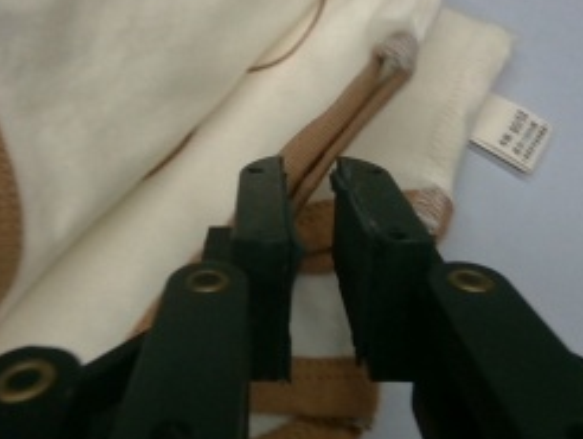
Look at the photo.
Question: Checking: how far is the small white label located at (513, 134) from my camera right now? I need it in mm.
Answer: ~147 millimeters

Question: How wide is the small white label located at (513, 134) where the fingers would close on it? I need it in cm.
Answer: ~1.9 centimeters

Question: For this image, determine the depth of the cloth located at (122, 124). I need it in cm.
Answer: ~11.6 centimeters

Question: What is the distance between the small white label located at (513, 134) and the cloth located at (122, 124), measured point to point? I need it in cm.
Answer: ~10.8 centimeters

